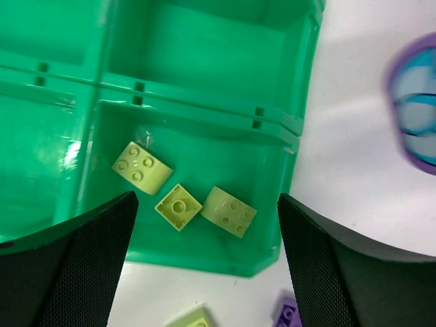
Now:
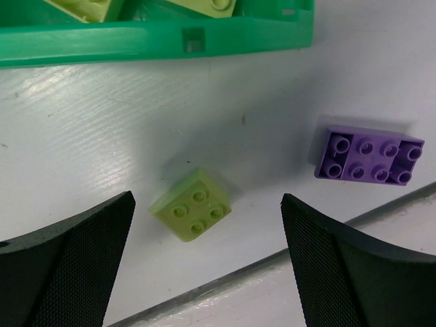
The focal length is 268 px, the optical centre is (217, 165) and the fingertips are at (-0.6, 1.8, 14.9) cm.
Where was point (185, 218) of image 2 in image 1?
out of view
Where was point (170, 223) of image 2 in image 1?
out of view
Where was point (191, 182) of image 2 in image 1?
[197, 319]
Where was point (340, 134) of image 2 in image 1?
[289, 306]
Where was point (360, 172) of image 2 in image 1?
out of view
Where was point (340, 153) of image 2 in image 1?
[288, 319]
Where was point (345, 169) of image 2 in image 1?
out of view
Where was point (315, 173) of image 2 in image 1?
[272, 326]
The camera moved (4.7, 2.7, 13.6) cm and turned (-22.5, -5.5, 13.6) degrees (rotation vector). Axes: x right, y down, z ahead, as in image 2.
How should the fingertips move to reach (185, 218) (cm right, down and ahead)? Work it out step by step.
Same point in image 1: out of view, so can't triangulate
Depth by eye: about 16.9 cm
Right of the camera = (x - centre x) * depth / focal length = (185 - 217) * 16.9 / 268 = -2.0 cm
Down from the camera = (y - centre y) * depth / focal length = (218 - 165) * 16.9 / 268 = 3.3 cm
From the fingertips = (right, down, depth) - fingertips = (-2.0, 3.3, 16.9) - (-0.6, 1.8, 14.9) = (-1.4, 1.5, 2.0) cm
Between the fingers? no
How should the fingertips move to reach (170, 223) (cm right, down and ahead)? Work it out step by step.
Same point in image 1: out of view, so can't triangulate
Depth by eye: about 17.1 cm
Right of the camera = (x - centre x) * depth / focal length = (170 - 217) * 17.1 / 268 = -3.0 cm
Down from the camera = (y - centre y) * depth / focal length = (223 - 165) * 17.1 / 268 = 3.7 cm
From the fingertips = (right, down, depth) - fingertips = (-3.0, 3.7, 17.1) - (-0.6, 1.8, 14.9) = (-2.4, 1.9, 2.2) cm
Between the fingers? no
